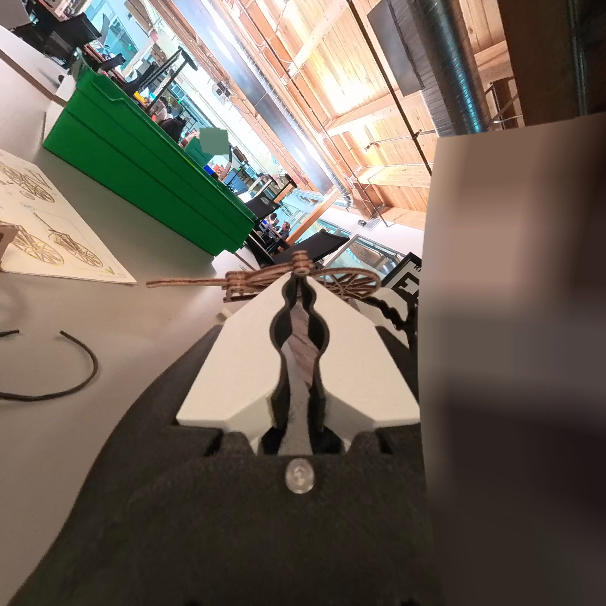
is the surface at x=99, y=66 closer than 2.5 m to the camera
Reply YES or NO.
NO.

I want to know how far the surface at x=461, y=116 is from the camera. Measure in metres. Tell me briefly.
About 2.23 m from the camera.

If I'm looking through this camera, how far away is the surface at x=103, y=302? Measure in metres. Tell me briefly.
0.18 m.

Estimate the distance that separates the surface at x=103, y=302 and the surface at x=269, y=25. Measure in metres. Answer in a sentence.
I get 6.87 m.

